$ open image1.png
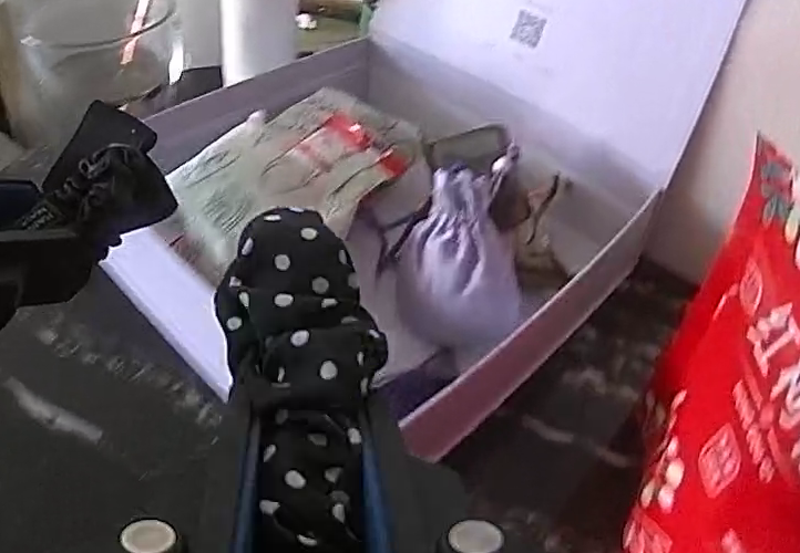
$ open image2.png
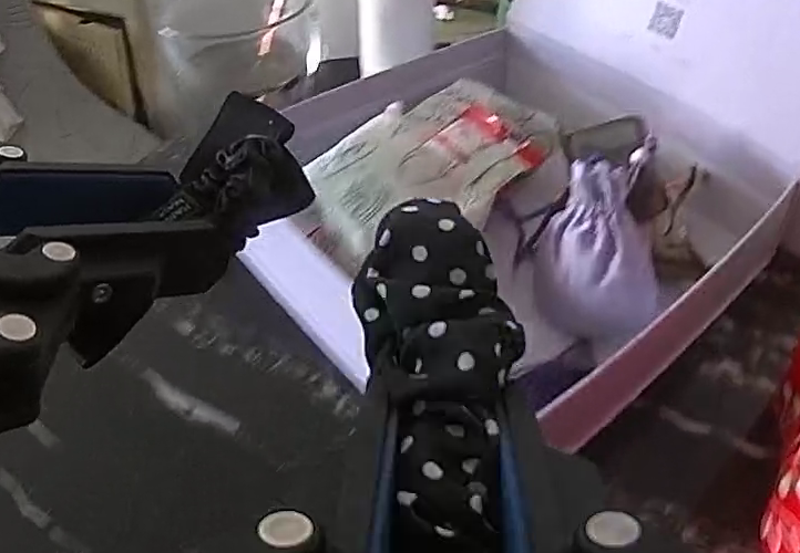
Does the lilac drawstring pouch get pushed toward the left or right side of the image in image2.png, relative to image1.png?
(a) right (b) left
(a)
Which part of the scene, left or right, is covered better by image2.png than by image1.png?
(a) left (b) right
(a)
